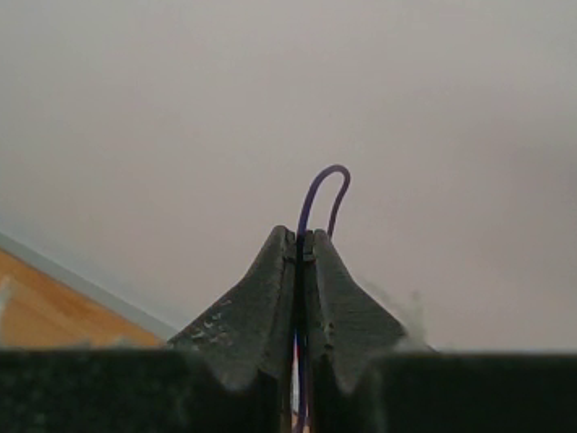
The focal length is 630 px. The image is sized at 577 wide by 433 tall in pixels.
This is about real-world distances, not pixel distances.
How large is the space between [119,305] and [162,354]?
808 mm

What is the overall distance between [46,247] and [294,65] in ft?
1.70

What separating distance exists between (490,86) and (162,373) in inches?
16.34

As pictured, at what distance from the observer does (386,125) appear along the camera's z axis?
47.3 cm

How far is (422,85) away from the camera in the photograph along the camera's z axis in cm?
43.8

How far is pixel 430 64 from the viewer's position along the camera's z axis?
42.6cm

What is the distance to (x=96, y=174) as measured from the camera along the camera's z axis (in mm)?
704

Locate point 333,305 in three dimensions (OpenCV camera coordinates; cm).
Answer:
(0.7, 1.4, 9.8)

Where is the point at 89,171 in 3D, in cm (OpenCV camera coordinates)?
(-22.2, -5.1, 70.9)

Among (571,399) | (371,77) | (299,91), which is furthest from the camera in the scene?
(299,91)

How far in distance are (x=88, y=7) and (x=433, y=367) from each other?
603mm

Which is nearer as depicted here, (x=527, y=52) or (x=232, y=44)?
(x=527, y=52)

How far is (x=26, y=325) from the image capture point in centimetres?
77.9

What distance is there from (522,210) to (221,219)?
0.30m

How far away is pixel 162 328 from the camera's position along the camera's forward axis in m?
0.79

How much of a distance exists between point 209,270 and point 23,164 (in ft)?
0.92

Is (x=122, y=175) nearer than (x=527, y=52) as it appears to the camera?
No

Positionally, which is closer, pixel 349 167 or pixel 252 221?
pixel 349 167

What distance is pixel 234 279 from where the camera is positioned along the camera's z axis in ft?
2.22

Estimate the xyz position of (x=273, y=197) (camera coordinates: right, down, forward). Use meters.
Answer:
(-0.014, -0.018, 0.578)

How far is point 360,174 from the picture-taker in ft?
1.68

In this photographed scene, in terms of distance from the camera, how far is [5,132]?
29.84 inches

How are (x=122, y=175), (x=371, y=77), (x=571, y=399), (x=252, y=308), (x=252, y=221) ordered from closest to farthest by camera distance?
(x=571, y=399) < (x=252, y=308) < (x=371, y=77) < (x=252, y=221) < (x=122, y=175)
